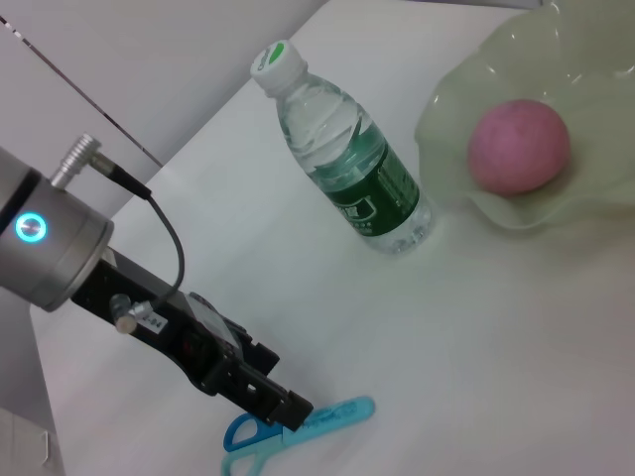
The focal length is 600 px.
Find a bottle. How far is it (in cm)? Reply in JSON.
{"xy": [348, 165], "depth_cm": 39.6}
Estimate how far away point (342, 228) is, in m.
0.517
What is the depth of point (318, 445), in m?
0.392
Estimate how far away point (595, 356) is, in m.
0.327
